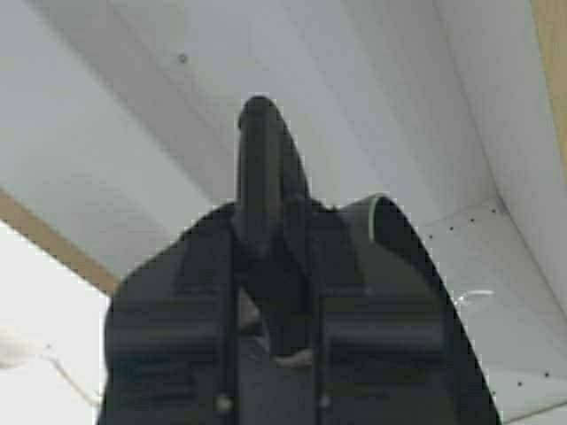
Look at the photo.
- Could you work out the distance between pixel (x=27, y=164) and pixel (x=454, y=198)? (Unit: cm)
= 52.5
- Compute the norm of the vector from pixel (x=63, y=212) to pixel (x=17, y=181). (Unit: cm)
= 6.9
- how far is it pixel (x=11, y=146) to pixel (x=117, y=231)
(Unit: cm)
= 17.0
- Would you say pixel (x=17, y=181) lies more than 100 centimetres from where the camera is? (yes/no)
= no
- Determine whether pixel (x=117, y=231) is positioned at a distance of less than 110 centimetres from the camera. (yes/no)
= yes
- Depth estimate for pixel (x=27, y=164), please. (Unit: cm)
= 66.8
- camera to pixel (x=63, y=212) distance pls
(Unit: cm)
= 72.6
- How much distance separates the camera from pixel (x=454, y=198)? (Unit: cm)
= 76.4
